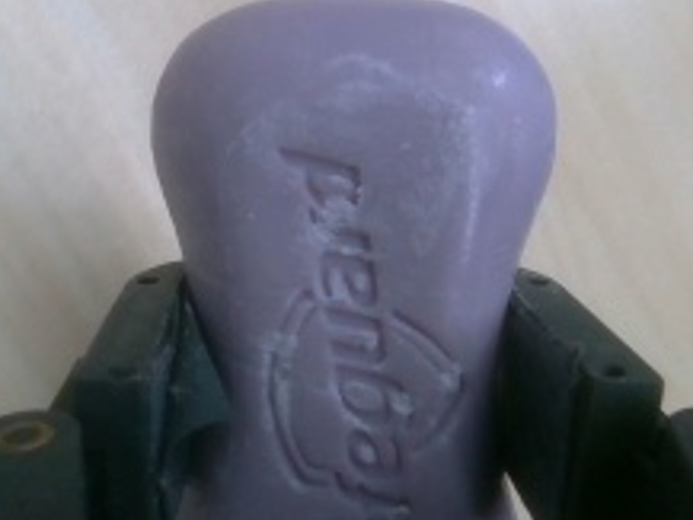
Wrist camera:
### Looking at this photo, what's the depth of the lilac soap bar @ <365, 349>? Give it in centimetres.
Its depth is about 7.5 centimetres.

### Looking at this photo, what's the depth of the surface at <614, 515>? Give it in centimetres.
Its depth is about 7.4 centimetres.

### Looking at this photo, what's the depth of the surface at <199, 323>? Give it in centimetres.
Its depth is about 8.1 centimetres.

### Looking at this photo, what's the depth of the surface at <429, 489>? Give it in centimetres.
Its depth is about 7.7 centimetres.

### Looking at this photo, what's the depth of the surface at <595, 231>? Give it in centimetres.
Its depth is about 23.0 centimetres.

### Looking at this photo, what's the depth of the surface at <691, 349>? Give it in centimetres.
Its depth is about 24.9 centimetres.

